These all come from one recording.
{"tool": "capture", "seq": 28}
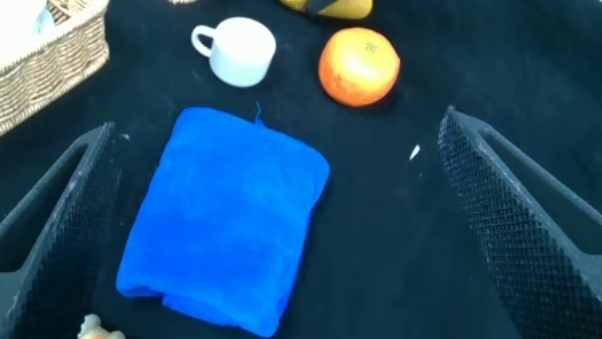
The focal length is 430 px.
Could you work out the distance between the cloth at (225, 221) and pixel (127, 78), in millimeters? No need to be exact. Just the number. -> 165
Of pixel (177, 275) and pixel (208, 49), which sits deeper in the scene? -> pixel (208, 49)
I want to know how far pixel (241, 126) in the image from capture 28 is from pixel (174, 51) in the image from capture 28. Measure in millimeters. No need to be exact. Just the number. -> 119
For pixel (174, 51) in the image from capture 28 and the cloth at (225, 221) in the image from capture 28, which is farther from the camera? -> pixel (174, 51) in the image from capture 28
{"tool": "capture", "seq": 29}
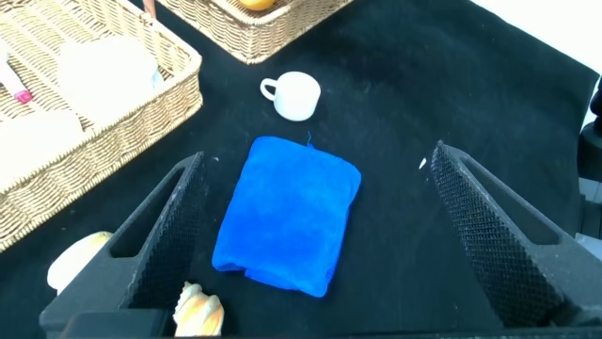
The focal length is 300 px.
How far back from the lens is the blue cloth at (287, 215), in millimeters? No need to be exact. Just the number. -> 291
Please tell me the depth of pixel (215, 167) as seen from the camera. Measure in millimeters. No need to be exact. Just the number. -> 341
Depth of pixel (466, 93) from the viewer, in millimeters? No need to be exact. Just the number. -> 498
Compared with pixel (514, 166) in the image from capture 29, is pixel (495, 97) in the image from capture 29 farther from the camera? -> yes
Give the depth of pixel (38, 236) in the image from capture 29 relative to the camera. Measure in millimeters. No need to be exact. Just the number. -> 272
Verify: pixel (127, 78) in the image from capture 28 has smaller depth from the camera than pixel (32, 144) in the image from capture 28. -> no
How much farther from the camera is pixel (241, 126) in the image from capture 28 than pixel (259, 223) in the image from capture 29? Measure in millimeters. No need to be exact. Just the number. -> 51
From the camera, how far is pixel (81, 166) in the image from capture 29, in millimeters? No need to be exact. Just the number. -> 276
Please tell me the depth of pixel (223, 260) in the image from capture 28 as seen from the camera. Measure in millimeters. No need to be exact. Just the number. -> 270
